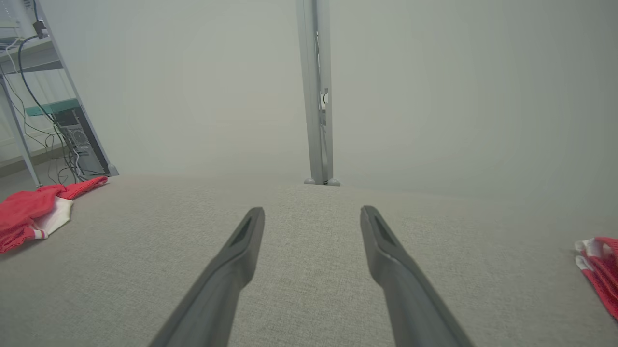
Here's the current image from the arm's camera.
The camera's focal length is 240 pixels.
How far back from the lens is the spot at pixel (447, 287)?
About 216mm from the camera.
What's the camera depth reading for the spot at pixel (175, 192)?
About 446mm.
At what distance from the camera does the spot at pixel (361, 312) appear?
Depth: 198mm.
